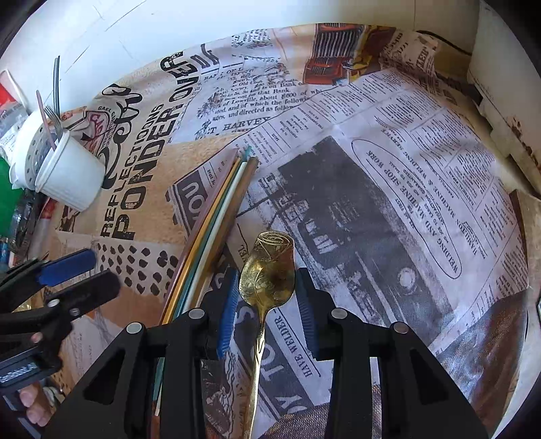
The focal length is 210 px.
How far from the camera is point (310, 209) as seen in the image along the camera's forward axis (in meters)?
0.138

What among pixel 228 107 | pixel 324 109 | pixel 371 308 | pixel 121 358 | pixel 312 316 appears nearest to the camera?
pixel 121 358

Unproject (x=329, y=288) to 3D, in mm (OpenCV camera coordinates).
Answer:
(39, 40, 119)

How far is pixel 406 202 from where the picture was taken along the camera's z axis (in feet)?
0.404

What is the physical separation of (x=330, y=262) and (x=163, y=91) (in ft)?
1.169

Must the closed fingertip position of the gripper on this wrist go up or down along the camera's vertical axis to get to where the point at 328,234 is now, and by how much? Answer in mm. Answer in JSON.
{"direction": "up", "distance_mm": 29}

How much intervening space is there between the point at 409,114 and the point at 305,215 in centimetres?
15.6

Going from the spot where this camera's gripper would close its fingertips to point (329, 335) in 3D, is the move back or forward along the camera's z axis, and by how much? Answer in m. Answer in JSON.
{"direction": "back", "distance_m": 0.060}

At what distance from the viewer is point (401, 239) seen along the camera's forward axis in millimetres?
116

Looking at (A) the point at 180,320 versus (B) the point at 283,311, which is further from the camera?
(B) the point at 283,311

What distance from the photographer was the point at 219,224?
0.479 ft

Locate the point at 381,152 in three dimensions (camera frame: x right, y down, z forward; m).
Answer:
(0.093, -0.056, 0.141)

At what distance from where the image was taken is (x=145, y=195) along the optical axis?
0.613 feet

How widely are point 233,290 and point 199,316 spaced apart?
27mm

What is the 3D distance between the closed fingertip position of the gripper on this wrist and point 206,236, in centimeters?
5.4

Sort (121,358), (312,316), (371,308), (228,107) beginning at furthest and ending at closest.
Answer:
(228,107) → (371,308) → (312,316) → (121,358)

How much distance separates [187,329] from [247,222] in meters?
0.090

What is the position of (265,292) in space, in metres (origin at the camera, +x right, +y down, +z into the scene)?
(0.001, 0.040, 0.115)

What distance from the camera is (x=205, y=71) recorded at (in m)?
0.249

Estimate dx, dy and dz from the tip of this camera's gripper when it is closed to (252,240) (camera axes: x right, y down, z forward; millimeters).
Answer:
(-9, -25, 10)

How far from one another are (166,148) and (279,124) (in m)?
0.128

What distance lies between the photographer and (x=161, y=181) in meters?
0.188

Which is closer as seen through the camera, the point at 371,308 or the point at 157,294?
the point at 371,308

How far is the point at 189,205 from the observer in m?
0.167

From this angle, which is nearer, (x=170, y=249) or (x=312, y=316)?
(x=312, y=316)

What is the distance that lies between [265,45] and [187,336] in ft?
1.018

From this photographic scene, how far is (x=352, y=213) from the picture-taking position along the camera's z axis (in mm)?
130
